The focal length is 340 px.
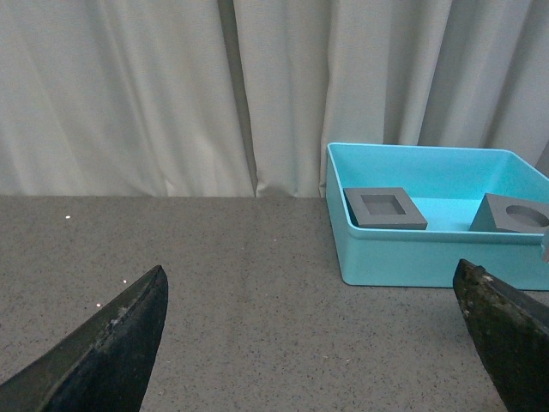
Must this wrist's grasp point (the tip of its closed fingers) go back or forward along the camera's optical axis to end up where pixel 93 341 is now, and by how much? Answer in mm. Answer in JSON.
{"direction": "back", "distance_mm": 34}

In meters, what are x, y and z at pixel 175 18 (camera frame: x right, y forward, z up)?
(-0.136, 0.470, 0.266)

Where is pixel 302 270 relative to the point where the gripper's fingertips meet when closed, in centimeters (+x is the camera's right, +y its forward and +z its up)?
(2.9, 37.2, -6.4)

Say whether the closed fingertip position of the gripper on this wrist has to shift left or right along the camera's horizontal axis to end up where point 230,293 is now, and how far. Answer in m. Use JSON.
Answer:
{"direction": "left", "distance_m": 0.066}

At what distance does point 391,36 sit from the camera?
48.8 centimetres

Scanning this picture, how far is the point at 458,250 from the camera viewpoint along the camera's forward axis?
15.75 inches

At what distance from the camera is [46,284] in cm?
44.2

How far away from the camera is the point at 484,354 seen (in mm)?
87

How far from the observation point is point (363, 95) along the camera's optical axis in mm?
524

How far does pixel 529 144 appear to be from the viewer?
0.61 m

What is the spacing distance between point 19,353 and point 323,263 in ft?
1.22

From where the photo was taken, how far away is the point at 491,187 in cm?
61.5

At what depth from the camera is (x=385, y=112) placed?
0.56 m

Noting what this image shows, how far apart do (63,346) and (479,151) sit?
0.66m

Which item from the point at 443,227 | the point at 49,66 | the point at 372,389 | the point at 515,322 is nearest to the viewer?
the point at 515,322

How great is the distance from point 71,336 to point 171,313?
1.181 feet

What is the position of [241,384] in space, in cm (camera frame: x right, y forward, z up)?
(-3.2, 33.7, -17.2)

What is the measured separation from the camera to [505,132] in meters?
0.61

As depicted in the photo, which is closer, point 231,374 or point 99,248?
point 231,374

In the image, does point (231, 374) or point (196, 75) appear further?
point (196, 75)

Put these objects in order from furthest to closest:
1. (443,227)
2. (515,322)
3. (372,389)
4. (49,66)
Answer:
(443,227) → (49,66) → (372,389) → (515,322)

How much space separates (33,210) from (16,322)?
10.09 inches

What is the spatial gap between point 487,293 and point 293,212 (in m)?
0.51

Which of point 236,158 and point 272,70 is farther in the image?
point 236,158

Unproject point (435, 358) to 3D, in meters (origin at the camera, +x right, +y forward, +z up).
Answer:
(0.173, 0.364, -0.158)

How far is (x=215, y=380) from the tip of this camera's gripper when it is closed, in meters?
0.29
